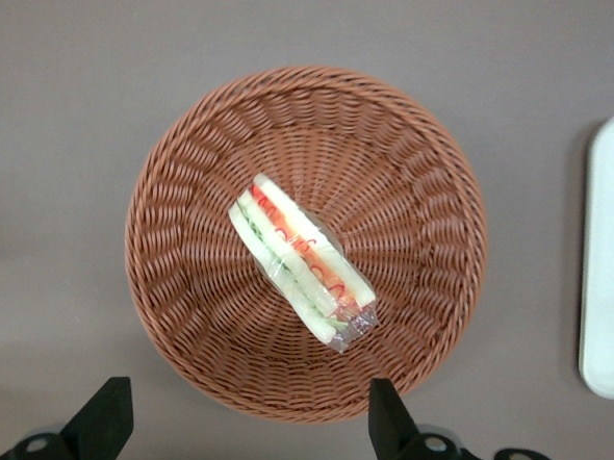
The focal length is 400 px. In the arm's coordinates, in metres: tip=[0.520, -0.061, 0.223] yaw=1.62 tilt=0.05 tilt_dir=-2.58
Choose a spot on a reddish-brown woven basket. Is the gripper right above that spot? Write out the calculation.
Reddish-brown woven basket: pixel (362, 156)
Spot straight below the gripper: (274, 284)
Gap right in the image ~ 0.079 m
Gap up in the image ~ 0.113 m
Image right, in the arm's axes = (cos(yaw), sin(yaw)) = (cos(1.62), sin(1.62)) = (-0.049, 0.999)
Image up, in the arm's axes = (-sin(yaw), cos(yaw)) = (-0.999, -0.049)
Move = gap right * image right + gap up * image up = 0.079 * (-0.049, 0.999) + 0.113 * (-0.999, -0.049) = (-0.117, 0.073) m
Target = tip + move = (0.520, -0.061) + (-0.117, 0.073) = (0.403, 0.012) m
Length of the move = sqrt((-0.117)**2 + 0.073**2) = 0.138 m
Lined up (within 0.02 m)? 0.138 >= 0.02, so no
